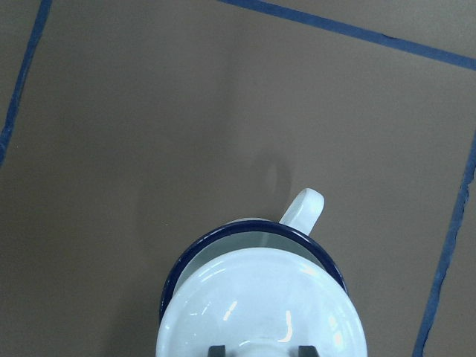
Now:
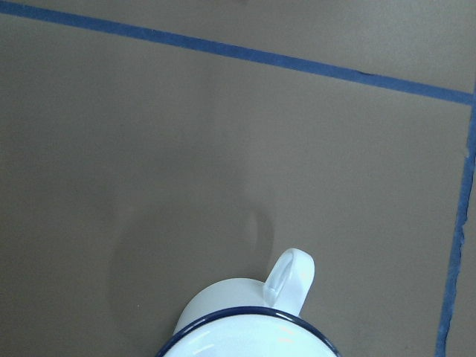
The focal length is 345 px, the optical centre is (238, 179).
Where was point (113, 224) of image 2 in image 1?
[152, 156]
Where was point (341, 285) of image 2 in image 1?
[349, 228]
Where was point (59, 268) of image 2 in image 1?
[103, 189]
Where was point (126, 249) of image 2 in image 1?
[162, 178]
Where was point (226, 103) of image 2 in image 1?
[259, 56]
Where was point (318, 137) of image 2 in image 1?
[340, 92]
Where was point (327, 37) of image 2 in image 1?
[357, 1]
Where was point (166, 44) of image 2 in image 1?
out of view
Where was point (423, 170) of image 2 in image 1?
[436, 130]
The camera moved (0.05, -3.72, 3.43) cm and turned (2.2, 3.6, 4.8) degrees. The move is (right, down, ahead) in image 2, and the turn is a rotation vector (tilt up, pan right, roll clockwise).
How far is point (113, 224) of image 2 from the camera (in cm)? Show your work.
Match in image 1: (152, 156)
Lens distortion: small
With the camera's turn undone = (152, 156) rotated by (-2.2, -3.6, -4.8) degrees = (128, 177)
Parallax in y = 177 - 224 = -47 px
Pixels from centre = 177 - 179 = -2 px
Depth = (focal length · move down - pixels from centre · move ahead) / parallax = (345 · (-3.72) - (-2) · 3.43) / (-47) = (-1283.4 - (-6.86)) / (-47) = -1276.54 / (-47) = 27.2 cm
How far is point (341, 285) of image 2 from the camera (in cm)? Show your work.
Match in image 1: (349, 228)
Lens distortion: small
With the camera's turn undone = (349, 228) rotated by (-2.2, -3.6, -4.8) degrees = (330, 232)
Parallax in y = 232 - 285 = -53 px
Pixels from centre = 232 - 179 = 53 px
Depth = (focal length · move down - pixels from centre · move ahead) / parallax = (345 · (-3.72) - 53 · 3.43) / (-53) = (-1283.4 - 181.79) / (-53) = -1465.19 / (-53) = 27.6 cm
